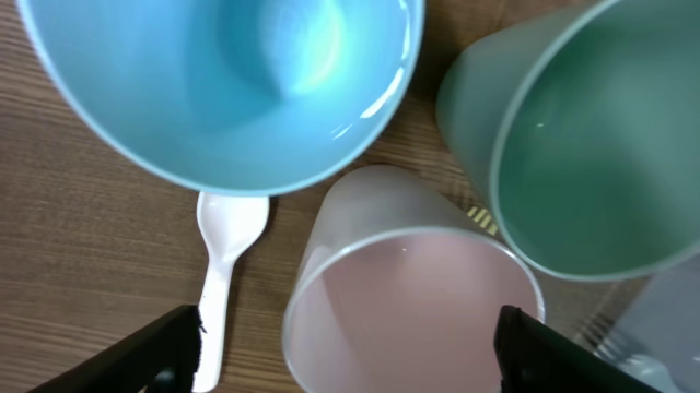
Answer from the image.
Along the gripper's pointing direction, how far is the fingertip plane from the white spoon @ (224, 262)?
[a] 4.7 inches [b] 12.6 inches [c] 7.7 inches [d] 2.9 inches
d
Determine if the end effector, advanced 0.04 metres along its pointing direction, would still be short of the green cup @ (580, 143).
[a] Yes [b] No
a
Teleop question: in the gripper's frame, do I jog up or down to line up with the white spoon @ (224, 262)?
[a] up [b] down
b
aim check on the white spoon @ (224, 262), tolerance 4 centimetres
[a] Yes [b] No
b
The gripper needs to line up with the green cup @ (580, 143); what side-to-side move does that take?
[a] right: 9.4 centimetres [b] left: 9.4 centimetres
a
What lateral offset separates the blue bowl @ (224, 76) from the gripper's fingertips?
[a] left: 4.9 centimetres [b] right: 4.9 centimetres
a
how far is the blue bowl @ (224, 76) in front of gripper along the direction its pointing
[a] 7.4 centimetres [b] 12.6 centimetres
a
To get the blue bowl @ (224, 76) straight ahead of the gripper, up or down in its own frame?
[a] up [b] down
a
